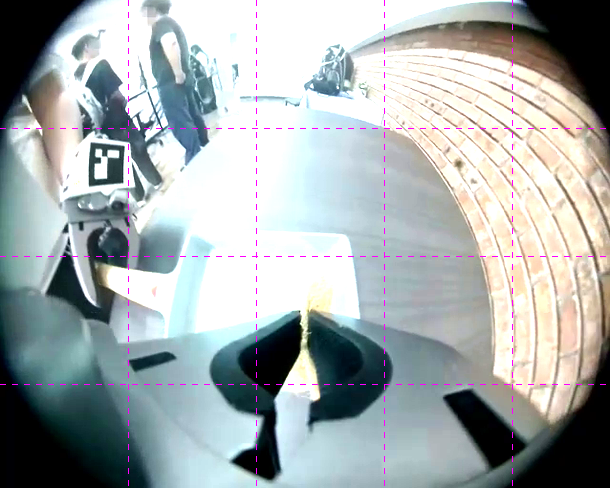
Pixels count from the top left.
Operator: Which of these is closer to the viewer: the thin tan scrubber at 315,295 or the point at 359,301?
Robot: The thin tan scrubber at 315,295 is nearer.
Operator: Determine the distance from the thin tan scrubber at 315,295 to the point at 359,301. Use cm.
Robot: About 9.0 cm, straight-line.
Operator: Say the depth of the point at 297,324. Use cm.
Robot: Depth: 10.1 cm.
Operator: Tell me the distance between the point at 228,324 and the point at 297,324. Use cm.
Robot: About 10.1 cm.
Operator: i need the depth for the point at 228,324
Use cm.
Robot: I'd say 14.7 cm.
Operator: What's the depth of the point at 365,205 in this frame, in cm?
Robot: Looks like 25.7 cm.
